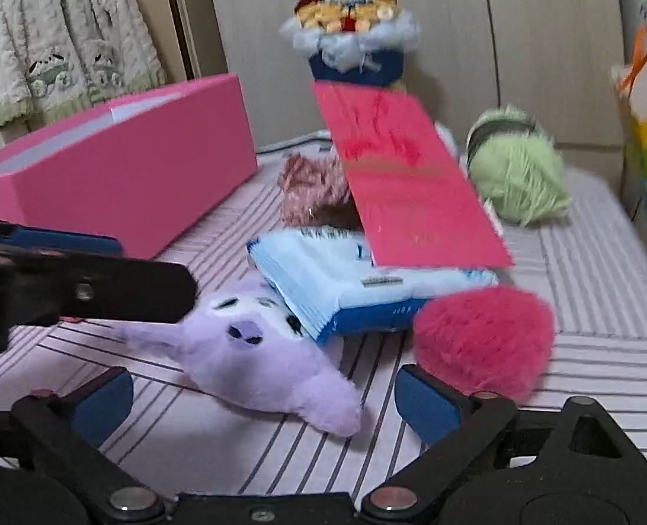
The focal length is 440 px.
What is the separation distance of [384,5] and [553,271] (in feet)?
2.380

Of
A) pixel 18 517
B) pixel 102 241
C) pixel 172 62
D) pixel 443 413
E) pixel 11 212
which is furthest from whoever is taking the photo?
pixel 172 62

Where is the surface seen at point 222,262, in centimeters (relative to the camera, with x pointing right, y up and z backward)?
(-7.2, 0.0, -31.1)

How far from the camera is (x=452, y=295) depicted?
18.7 cm

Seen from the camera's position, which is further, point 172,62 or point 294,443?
point 172,62

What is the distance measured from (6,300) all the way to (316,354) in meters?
0.117

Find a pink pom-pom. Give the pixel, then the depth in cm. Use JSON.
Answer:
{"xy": [486, 335], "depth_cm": 16.2}

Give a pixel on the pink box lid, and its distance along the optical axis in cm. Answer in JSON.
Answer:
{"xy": [412, 182], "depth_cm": 25.5}

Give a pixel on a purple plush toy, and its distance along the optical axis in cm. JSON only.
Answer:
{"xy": [269, 365], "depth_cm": 16.5}

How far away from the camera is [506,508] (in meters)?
0.051

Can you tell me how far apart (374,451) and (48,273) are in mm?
129

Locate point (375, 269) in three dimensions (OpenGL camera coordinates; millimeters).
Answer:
(23, -3, -197)

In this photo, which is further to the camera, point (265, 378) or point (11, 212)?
point (11, 212)

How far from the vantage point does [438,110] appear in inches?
40.49

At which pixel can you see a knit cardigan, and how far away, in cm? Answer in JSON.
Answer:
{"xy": [56, 34], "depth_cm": 90.9}

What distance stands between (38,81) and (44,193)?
98.1 centimetres

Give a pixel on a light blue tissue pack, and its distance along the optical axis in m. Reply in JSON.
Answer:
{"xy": [346, 282], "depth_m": 0.175}

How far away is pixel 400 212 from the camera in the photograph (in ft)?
0.767

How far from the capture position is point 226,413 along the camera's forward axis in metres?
0.182

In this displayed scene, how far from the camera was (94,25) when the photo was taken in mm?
1026

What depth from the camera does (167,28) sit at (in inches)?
46.66

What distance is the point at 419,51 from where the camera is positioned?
3.177ft

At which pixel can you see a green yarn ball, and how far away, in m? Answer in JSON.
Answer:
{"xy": [515, 170], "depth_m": 0.292}
